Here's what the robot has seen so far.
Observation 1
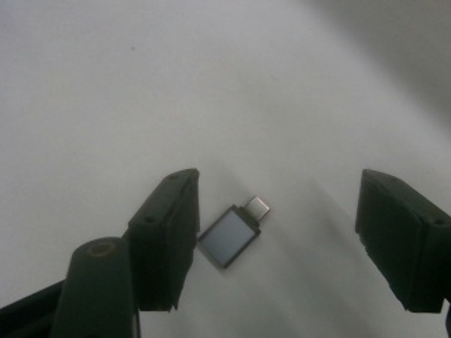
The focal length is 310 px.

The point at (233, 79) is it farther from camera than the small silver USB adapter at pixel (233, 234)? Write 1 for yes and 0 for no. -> 1
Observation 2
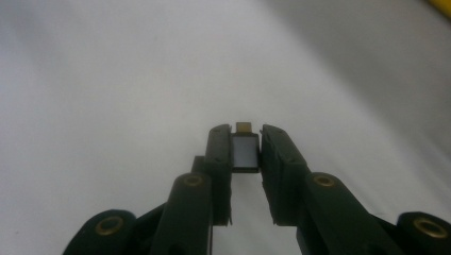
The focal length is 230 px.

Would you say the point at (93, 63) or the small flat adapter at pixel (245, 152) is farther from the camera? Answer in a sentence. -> That would be the point at (93, 63).
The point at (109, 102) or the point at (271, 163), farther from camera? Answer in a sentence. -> The point at (109, 102) is more distant.
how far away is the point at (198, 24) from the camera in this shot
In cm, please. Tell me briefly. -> Roughly 16.8 cm from the viewpoint.
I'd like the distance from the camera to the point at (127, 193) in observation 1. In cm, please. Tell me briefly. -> About 11.9 cm from the camera.
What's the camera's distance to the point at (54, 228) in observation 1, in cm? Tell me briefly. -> 11.6 cm from the camera.
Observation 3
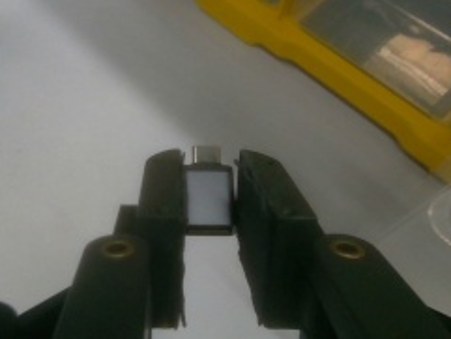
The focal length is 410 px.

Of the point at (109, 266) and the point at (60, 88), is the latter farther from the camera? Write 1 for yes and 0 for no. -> 1
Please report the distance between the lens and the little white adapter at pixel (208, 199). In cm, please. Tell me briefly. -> 9.2 cm from the camera.
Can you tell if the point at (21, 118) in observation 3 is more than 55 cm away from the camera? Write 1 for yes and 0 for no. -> 0
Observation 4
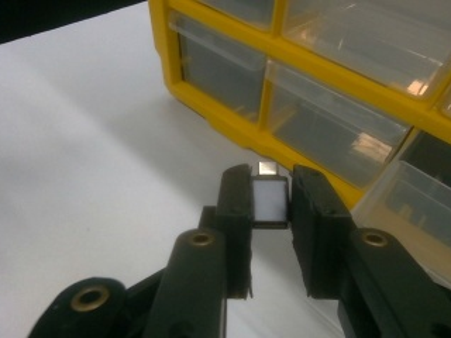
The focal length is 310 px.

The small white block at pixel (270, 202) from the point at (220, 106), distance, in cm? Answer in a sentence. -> That's roughly 25.2 cm.
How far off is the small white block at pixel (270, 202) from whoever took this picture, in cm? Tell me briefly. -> Approximately 9.1 cm.
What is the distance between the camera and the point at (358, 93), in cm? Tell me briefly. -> 20.2 cm.
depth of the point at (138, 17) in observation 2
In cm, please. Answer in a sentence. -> That's 16.9 cm.
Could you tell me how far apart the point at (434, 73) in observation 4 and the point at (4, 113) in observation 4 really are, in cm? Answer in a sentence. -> My estimate is 40.2 cm.
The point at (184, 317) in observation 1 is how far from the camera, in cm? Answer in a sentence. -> I'd say 10.8 cm.
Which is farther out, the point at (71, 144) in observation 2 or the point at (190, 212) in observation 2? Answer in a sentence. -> That would be the point at (71, 144) in observation 2.
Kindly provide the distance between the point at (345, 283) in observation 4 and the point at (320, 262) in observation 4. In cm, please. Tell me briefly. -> About 0.7 cm apart.
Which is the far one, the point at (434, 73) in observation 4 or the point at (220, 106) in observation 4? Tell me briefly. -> Farther: the point at (220, 106) in observation 4
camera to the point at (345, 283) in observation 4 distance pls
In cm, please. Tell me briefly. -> Somewhere near 7.1 cm.
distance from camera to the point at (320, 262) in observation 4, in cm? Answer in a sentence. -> I'd say 7.4 cm.
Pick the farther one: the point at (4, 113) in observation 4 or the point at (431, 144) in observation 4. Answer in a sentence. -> It's the point at (4, 113) in observation 4.
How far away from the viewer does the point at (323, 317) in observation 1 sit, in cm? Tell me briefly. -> Approximately 10.7 cm.
